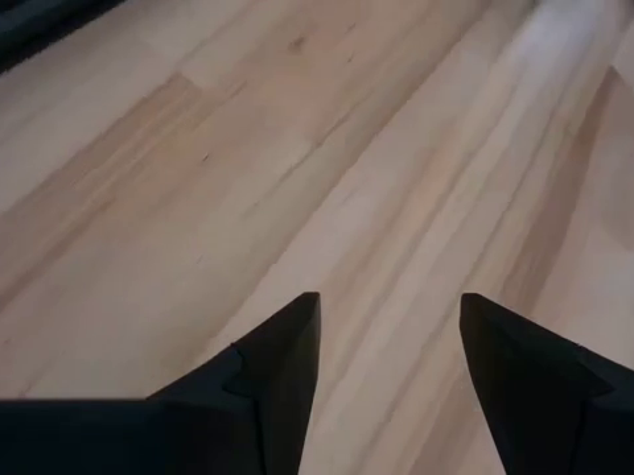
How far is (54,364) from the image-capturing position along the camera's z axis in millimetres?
165

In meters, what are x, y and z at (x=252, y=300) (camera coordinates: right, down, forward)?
(-0.028, 0.028, 0.196)

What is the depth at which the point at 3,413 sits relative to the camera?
0.119ft

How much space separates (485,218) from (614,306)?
12.6 cm

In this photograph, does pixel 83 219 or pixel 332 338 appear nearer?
pixel 83 219

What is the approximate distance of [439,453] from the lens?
0.210 m

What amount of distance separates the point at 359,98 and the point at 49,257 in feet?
0.556

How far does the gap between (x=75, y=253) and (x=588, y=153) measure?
13.38 inches

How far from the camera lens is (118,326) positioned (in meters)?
0.175

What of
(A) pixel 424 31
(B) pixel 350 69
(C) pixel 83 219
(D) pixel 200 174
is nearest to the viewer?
(C) pixel 83 219

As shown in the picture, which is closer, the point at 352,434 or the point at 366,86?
the point at 352,434

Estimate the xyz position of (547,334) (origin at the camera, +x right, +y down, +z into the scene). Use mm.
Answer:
(44, 19, 77)

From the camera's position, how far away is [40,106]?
0.185 meters

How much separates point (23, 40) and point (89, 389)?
140mm

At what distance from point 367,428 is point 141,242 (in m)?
0.132

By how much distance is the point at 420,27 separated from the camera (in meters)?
0.276

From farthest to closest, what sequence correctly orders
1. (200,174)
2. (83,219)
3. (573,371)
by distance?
(200,174), (83,219), (573,371)

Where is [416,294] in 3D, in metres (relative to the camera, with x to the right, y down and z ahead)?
(0.054, 0.031, 0.227)

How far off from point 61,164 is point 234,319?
0.309 feet

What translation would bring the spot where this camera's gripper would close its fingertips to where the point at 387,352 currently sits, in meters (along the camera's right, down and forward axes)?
(0.015, 0.038, 0.105)

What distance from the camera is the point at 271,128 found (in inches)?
8.65

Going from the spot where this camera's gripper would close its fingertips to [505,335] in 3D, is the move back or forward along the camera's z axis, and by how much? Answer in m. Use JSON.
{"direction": "back", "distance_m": 0.030}

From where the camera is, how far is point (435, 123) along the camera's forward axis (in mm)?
260

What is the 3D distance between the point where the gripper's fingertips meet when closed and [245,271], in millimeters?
105

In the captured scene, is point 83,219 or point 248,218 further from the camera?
point 248,218

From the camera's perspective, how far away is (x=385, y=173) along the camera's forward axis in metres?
0.238

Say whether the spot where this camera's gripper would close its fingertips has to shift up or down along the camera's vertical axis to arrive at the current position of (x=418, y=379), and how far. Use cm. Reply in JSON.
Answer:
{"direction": "down", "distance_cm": 5.3}
